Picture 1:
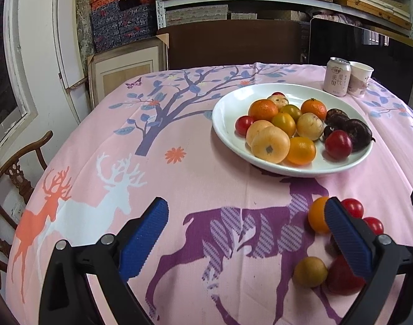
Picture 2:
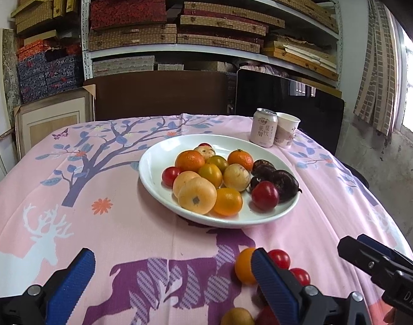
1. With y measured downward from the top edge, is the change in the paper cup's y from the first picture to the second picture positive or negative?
positive
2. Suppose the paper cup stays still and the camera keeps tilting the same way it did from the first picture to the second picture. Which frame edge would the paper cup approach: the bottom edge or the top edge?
the bottom edge
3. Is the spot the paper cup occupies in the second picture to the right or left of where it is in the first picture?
left
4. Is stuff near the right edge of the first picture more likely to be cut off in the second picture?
no
